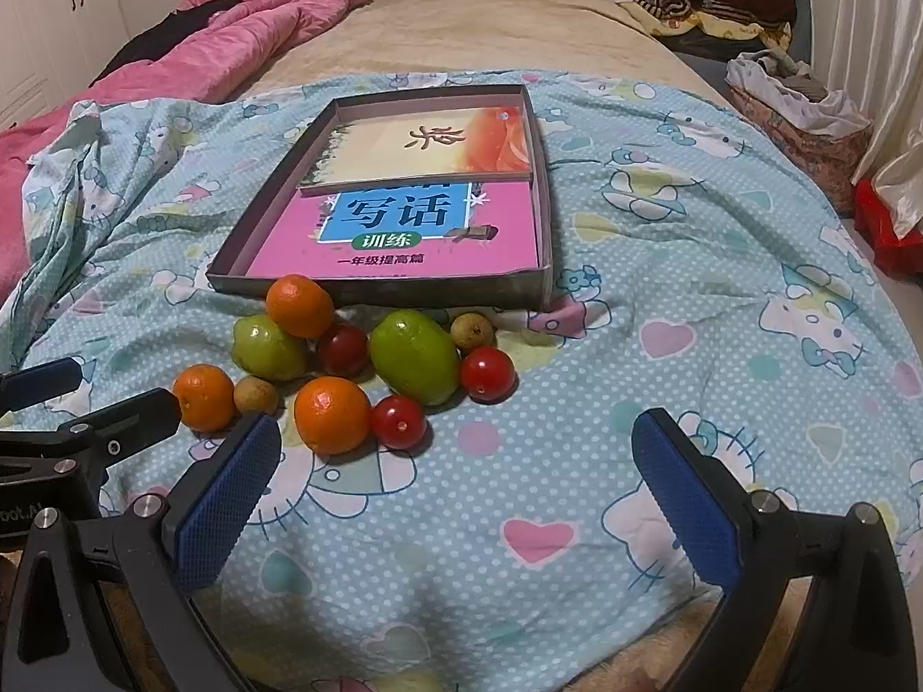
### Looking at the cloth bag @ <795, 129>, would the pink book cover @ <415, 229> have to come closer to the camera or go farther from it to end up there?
farther

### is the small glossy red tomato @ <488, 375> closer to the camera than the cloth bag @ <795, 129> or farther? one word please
closer

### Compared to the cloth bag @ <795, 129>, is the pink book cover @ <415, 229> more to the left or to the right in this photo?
left

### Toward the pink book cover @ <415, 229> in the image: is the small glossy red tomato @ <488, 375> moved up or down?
up

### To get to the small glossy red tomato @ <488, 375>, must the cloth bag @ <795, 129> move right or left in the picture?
left

